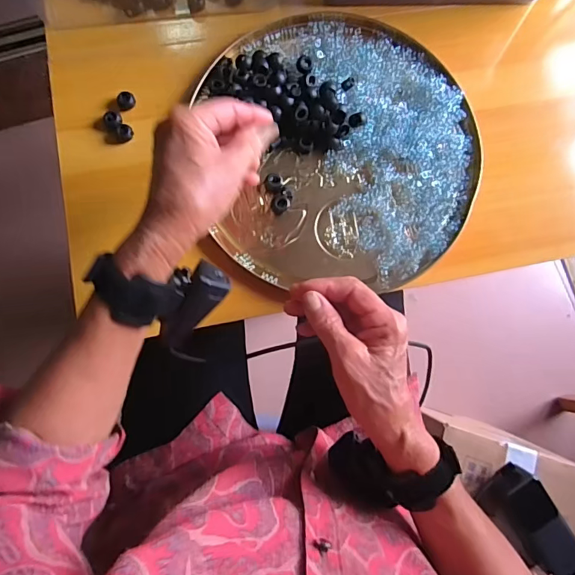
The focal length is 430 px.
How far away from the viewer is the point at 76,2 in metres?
0.415

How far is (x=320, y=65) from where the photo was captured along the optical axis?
41.9 cm

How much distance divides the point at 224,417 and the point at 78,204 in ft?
0.871

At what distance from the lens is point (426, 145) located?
16.64 inches

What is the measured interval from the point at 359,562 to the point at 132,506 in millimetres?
243

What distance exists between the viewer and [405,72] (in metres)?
0.432

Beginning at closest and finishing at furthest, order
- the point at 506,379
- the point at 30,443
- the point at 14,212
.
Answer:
the point at 30,443
the point at 506,379
the point at 14,212

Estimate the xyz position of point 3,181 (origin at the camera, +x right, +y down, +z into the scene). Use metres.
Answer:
(-0.719, -0.274, 1.038)

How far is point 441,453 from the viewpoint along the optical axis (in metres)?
0.342

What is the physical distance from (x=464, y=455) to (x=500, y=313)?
0.457 metres

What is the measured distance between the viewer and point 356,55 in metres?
0.429

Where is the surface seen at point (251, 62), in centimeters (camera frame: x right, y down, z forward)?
(-3.7, -22.9, 41.0)

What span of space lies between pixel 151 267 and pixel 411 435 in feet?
0.737

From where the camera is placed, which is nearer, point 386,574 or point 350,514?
point 386,574

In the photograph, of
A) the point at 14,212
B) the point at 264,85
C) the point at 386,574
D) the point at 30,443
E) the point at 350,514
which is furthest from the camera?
the point at 14,212

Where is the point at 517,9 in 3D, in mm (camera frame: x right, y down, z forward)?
(273, -333, 486)

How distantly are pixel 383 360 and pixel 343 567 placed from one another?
0.138 metres

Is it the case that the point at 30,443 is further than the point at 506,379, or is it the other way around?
the point at 506,379

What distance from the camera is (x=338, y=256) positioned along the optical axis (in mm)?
423

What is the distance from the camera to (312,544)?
308 millimetres

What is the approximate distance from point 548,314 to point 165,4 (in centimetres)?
97.9

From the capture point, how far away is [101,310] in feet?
0.924

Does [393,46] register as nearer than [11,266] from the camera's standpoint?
Yes
